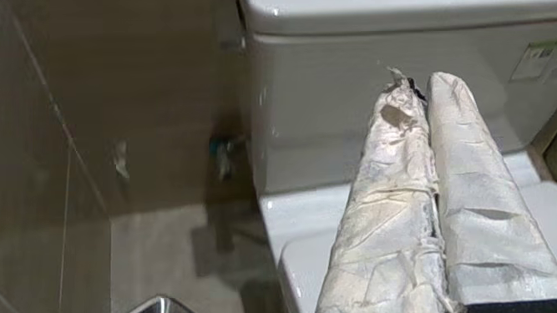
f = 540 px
Figure out whether point (61, 310) or point (321, 91) is nearer the camera. Answer: point (321, 91)
Figure out whether point (83, 5) or point (554, 53) is nearer the camera. Answer: point (554, 53)
Figure out whether point (529, 76) or point (222, 135) is nearer the camera. Answer: point (529, 76)
